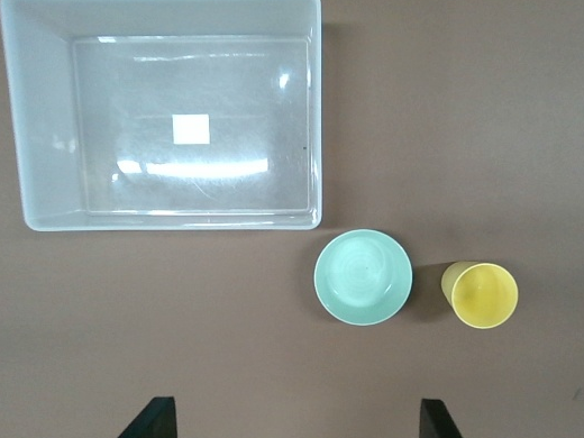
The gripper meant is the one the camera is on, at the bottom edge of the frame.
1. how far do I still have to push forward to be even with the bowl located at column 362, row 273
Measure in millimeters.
Approx. 413 millimeters
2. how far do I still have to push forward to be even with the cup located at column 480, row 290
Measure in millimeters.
Approx. 398 millimeters
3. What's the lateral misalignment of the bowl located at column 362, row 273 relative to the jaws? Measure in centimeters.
Right: 5.9 centimeters
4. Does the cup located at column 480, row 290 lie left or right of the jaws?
Right
